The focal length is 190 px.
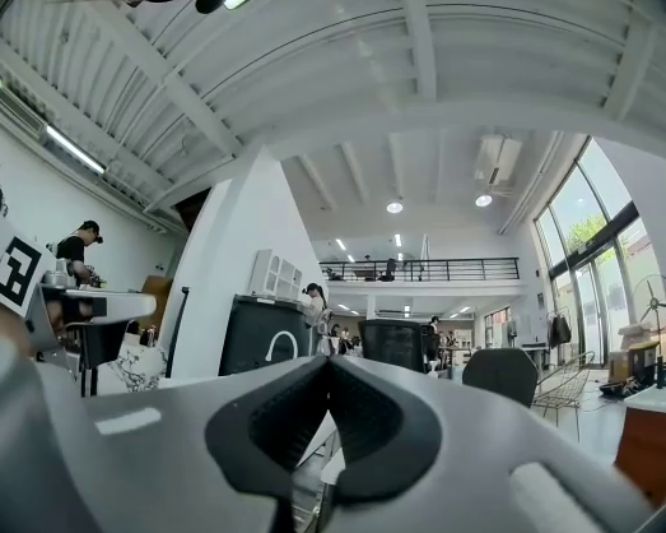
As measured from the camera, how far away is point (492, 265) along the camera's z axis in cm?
525.7

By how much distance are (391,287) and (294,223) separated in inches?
154.43

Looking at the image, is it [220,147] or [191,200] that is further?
[191,200]

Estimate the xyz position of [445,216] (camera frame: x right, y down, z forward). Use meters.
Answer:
(4.000, -1.769, 6.179)

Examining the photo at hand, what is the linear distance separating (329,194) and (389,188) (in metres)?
2.130

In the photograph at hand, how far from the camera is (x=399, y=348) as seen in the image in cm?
115.2

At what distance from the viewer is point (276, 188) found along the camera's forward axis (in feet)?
9.840

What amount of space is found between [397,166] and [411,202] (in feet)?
5.576

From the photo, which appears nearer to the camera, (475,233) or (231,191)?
(231,191)

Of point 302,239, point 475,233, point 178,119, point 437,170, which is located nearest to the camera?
point 178,119

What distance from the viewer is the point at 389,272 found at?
6539mm

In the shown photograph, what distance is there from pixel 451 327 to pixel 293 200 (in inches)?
277.07

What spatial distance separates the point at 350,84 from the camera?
1.134 metres

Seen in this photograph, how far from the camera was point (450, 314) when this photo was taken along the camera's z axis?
21.364ft

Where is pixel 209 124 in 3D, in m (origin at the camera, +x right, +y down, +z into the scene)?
(-1.178, -1.352, 1.377)

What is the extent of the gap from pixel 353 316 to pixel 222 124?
7006mm

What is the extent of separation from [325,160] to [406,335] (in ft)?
18.831

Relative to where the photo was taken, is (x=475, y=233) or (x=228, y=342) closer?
(x=228, y=342)

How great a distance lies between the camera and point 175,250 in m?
3.675

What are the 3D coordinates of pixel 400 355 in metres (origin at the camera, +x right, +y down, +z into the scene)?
(0.436, 0.573, 1.152)

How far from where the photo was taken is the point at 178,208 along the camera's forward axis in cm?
263.1

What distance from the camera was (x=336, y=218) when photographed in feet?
24.453

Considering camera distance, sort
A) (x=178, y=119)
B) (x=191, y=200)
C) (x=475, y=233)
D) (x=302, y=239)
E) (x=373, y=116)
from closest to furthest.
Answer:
(x=373, y=116) → (x=178, y=119) → (x=191, y=200) → (x=302, y=239) → (x=475, y=233)
